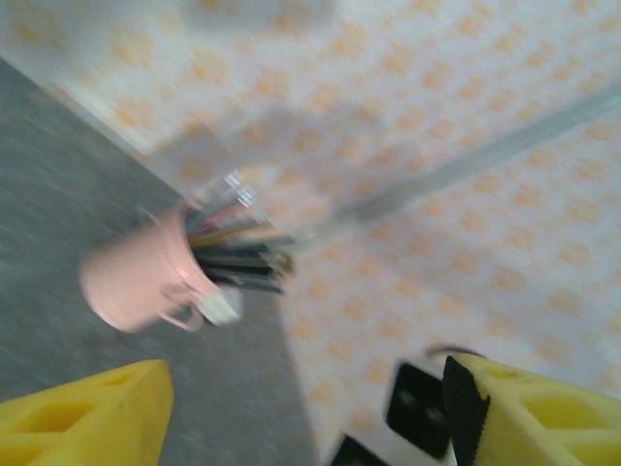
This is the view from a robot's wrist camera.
Q: How much distance separates the camera from the spot at (174,352)? Give it in meters. Round it. Number only.
A: 0.44
Q: From this vantage point, how far off is the spot at (516,330)? Give it in meters. Round it. Number only.
A: 0.71
Q: What distance is the spot at (571,364) from the camera at? Give it in meters. Round it. Number only.
A: 0.66
Q: Say which is nearer to the lens: the spot at (596,92) or the spot at (222,193).
A: spot at (222,193)
